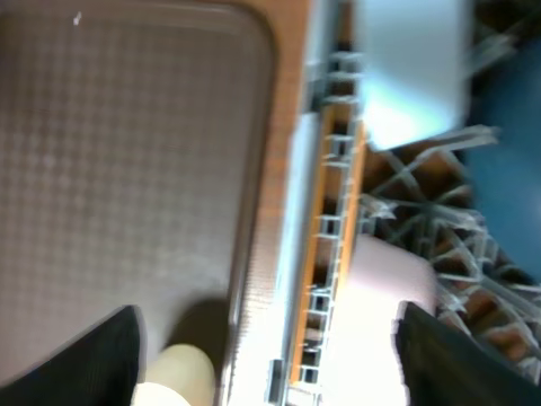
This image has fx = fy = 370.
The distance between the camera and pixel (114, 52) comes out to 0.329 metres.
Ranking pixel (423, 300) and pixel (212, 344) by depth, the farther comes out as pixel (212, 344).
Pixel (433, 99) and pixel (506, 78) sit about 0.083 metres from each other.
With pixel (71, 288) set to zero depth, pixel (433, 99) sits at -0.156 metres.
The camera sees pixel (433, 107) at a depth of 0.201 metres.
